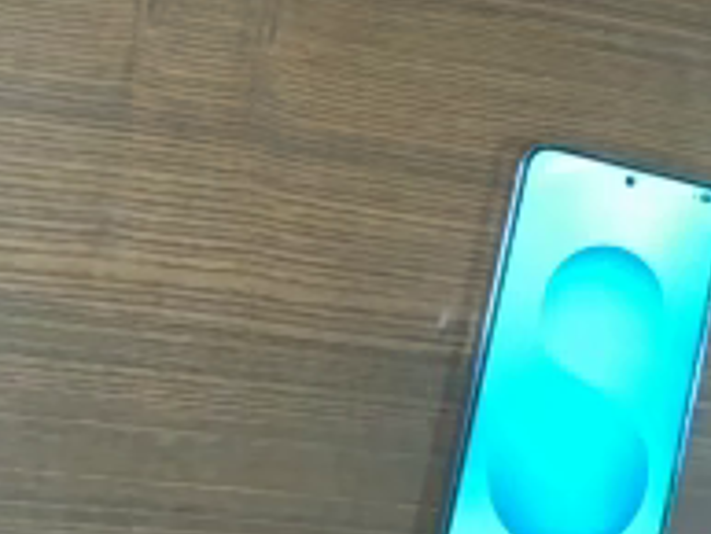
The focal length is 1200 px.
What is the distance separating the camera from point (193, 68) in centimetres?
34.7

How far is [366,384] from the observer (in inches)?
14.33

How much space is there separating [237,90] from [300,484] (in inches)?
4.63

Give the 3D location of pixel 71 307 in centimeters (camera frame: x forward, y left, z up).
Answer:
(34.4, 8.1, -1.1)

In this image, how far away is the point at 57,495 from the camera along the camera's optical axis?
347 millimetres

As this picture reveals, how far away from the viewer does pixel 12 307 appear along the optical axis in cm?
34.1

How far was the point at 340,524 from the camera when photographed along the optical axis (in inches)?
14.36

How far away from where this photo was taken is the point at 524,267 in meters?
0.36

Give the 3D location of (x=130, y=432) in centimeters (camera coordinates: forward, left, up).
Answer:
(35.0, 6.4, -4.7)

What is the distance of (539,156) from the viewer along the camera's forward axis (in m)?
0.36

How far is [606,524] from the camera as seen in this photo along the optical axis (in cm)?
37.3

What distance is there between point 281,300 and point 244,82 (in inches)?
2.56

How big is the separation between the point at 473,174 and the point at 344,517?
11.0 cm

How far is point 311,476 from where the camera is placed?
36.2 centimetres

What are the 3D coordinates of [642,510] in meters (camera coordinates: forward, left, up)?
(0.375, -0.088, -0.074)
